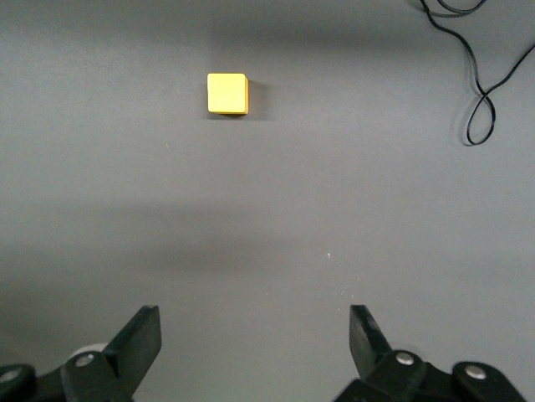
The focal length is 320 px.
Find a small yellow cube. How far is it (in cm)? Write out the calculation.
Pixel: (227, 87)
Edge pixels: (227, 73), (227, 113)
Span in pixels = 113 − 73 = 40 px
Real span ≈ 5.2 cm
Depth = focal length × real span / span in pixels = 320 × 5.2 / 40 = 41.6 cm
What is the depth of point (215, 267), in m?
0.544
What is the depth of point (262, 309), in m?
0.558
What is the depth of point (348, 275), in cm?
54.0
